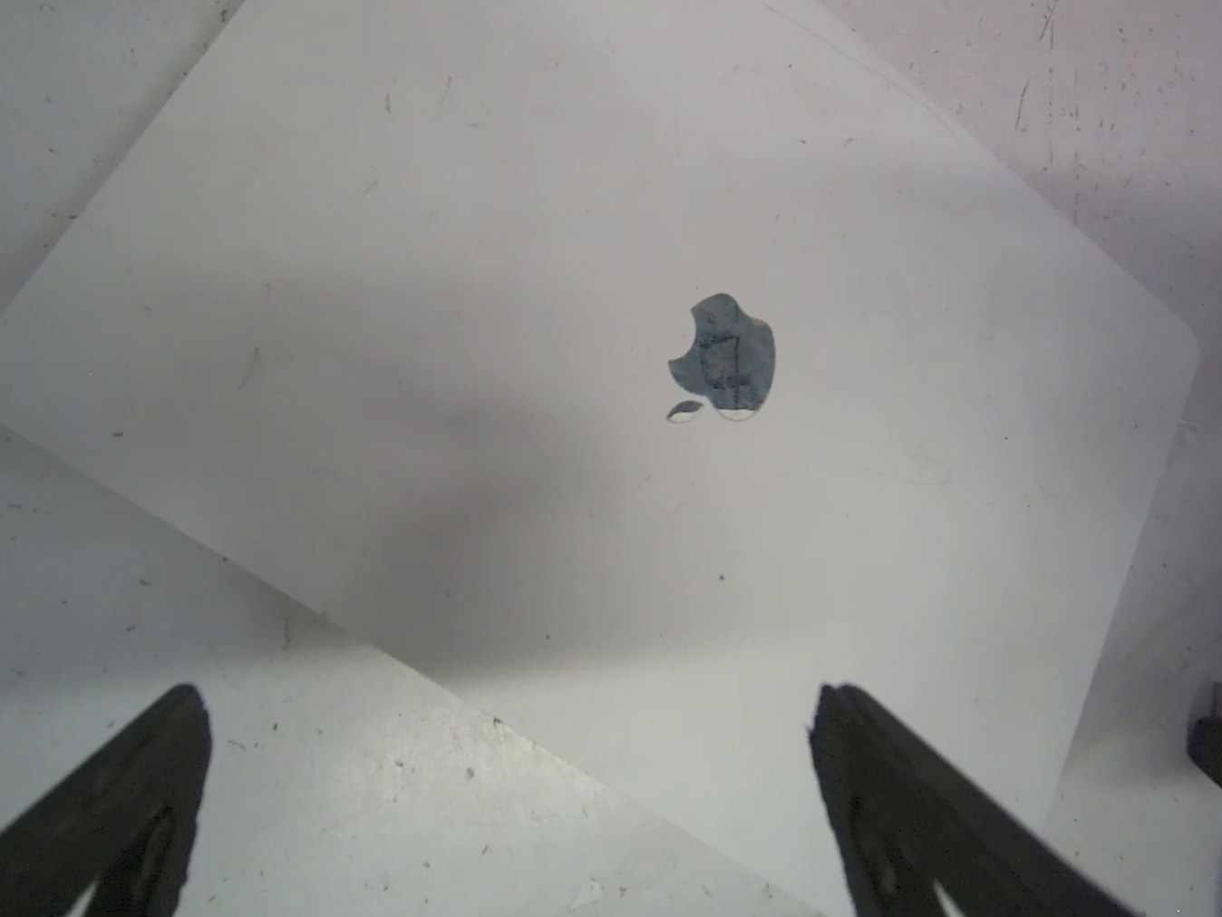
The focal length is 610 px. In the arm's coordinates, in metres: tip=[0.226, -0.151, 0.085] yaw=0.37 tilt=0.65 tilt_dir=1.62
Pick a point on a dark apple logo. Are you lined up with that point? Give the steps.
Dark apple logo: at (726, 358)
Spot straight below the gripper: (470, 631)
Offset right in the picture ≈ 0.070 m
Offset up in the picture ≈ 0.065 m
Picture right, in the arm's axes = (cos(yaw), sin(yaw)) = (cos(0.37), sin(0.37)) = (0.932, 0.362)
Picture up, in the arm's axes = (-sin(yaw), cos(yaw)) = (-0.362, 0.932)
Move = offset right × picture right + offset up × picture up = 0.070 × (0.932, 0.362) + 0.065 × (-0.362, 0.932) = (0.042, 0.086) m
Target = tip + move = (0.226, -0.151) + (0.042, 0.086) = (0.268, -0.065) m
Distance to move = √(0.042² + 0.086²) = 0.096 m
Lined up (within 0.02 m)? 0.096 ≥ 0.02, so no
